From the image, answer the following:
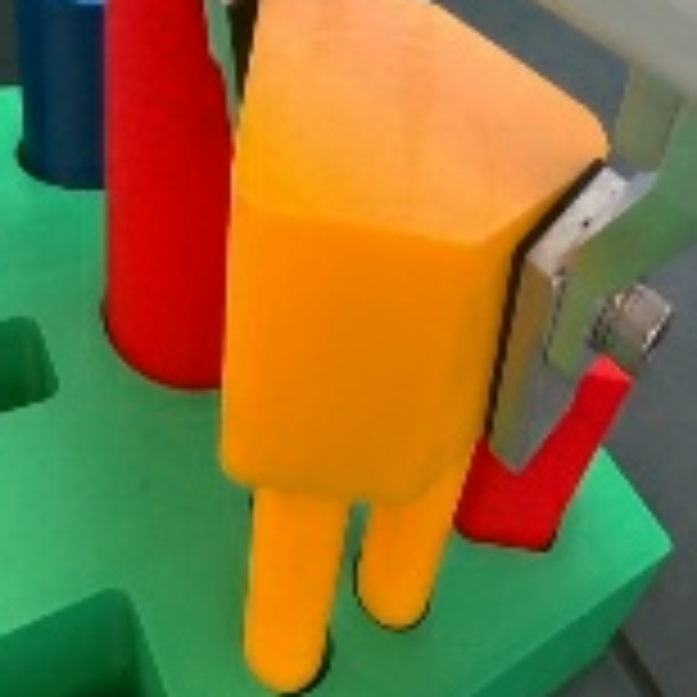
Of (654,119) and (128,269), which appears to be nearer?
(654,119)

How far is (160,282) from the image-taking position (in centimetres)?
19.0

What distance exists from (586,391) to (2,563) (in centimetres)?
14.2

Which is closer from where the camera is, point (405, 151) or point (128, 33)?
point (405, 151)

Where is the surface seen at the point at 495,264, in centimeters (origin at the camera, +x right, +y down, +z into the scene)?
(2.2, -0.9, 10.6)

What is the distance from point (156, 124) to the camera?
0.168m

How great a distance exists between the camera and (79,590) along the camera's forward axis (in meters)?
0.162

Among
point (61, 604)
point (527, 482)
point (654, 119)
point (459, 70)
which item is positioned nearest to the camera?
point (654, 119)

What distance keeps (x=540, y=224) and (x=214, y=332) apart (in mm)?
110

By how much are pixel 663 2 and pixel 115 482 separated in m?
0.153

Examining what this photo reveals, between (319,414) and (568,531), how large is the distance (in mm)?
124

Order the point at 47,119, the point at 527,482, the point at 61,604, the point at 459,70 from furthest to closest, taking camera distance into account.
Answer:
the point at 47,119 → the point at 527,482 → the point at 61,604 → the point at 459,70

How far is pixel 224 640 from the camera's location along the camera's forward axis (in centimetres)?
16.3

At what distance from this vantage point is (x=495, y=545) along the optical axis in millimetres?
200

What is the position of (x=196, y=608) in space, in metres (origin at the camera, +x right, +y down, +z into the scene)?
(-0.036, 0.047, 0.166)

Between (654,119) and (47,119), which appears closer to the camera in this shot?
(654,119)

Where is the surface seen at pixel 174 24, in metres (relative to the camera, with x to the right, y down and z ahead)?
(-0.037, -0.052, 0.156)

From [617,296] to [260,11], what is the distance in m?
0.074

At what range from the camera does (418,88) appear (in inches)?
4.86

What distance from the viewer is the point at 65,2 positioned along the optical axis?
215mm

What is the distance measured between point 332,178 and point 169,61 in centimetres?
7.4

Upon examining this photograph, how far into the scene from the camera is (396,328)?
0.105m

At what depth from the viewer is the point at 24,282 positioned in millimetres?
216
